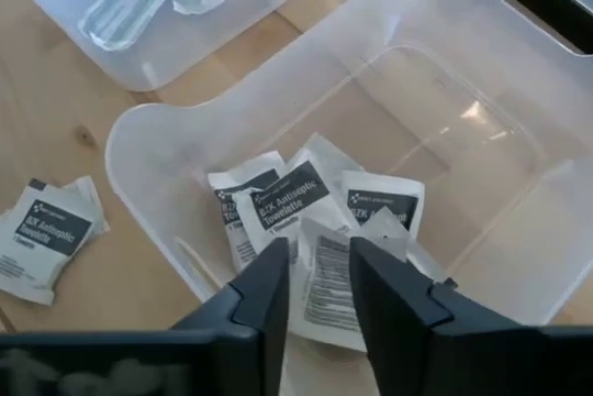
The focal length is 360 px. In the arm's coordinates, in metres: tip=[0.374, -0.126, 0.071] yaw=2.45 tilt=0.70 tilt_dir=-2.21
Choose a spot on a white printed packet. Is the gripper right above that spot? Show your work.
White printed packet: pixel (323, 320)
Going straight down, the gripper lands at: (321, 279)
Error right in the picture ≈ 0.000 m
Error up in the picture ≈ -0.018 m
Picture right, in the arm's axes = (cos(yaw), sin(yaw)) = (cos(2.45), sin(2.45)) = (-0.770, 0.638)
Picture up, in the arm's axes = (-sin(yaw), cos(yaw)) = (-0.638, -0.770)
Move = error right * picture right + error up * picture up = 0.000 * (-0.770, 0.638) + (-0.018) * (-0.638, -0.770) = (0.011, 0.014) m
Target = tip + move = (0.374, -0.126) + (0.011, 0.014) = (0.385, -0.112) m
Distance to move = sqrt(0.011^2 + 0.014^2) = 0.018 m
Lined up (within 0.02 m)? 0.018 < 0.02, so yes
